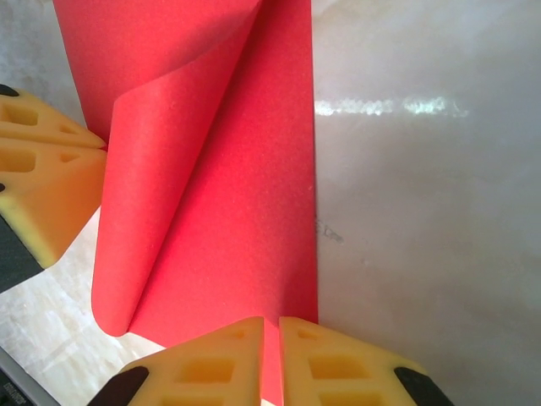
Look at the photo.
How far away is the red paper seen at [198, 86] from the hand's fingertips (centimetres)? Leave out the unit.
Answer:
6.7
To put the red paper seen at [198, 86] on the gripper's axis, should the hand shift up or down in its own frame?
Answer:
up
